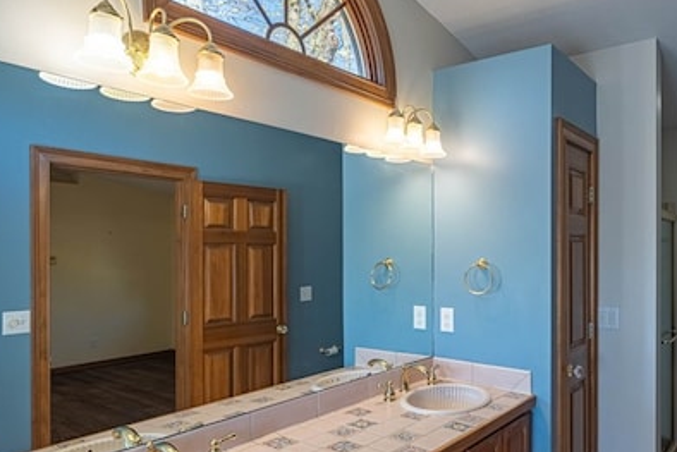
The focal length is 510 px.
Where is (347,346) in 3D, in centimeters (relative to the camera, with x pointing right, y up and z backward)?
(5, -53, -225)

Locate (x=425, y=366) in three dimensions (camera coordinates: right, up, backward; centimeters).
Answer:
(44, -71, -251)

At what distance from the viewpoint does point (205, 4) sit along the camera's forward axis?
1848 mm

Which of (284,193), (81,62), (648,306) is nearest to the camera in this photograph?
(81,62)

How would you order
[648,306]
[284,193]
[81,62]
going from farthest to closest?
[648,306]
[284,193]
[81,62]

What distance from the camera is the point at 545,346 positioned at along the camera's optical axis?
2.20 metres

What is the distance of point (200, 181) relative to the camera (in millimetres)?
1759

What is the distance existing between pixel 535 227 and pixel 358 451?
1.26m

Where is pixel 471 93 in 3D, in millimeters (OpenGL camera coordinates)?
(675, 660, -2520)

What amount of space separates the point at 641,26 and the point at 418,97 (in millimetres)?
1159

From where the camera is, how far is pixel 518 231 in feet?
7.59

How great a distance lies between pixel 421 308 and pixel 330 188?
0.83 meters

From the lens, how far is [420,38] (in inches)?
104

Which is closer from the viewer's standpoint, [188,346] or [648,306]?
[188,346]

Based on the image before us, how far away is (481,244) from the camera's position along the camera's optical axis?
8.01 ft

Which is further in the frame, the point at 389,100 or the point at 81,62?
the point at 389,100

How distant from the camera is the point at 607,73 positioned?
264 centimetres

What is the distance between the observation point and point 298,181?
2.08 m

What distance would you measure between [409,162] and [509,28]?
2.96 ft

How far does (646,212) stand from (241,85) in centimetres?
207

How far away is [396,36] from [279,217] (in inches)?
45.2

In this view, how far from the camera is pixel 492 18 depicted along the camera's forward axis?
2.58 metres

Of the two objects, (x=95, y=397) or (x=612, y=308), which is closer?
(x=95, y=397)
